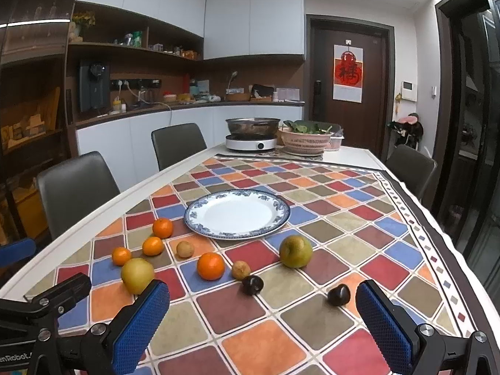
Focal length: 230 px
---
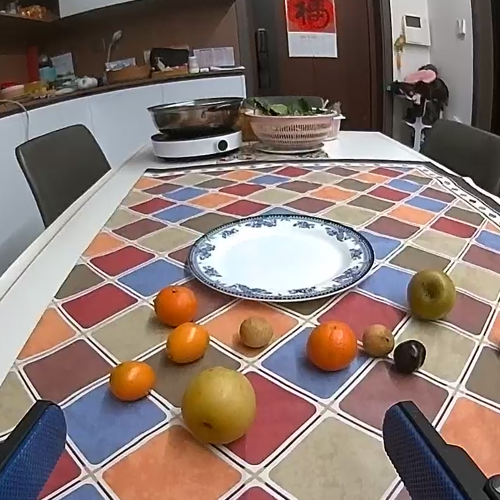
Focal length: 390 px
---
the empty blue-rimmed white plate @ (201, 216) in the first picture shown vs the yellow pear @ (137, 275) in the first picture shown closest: The yellow pear
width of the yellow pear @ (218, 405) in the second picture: 5cm
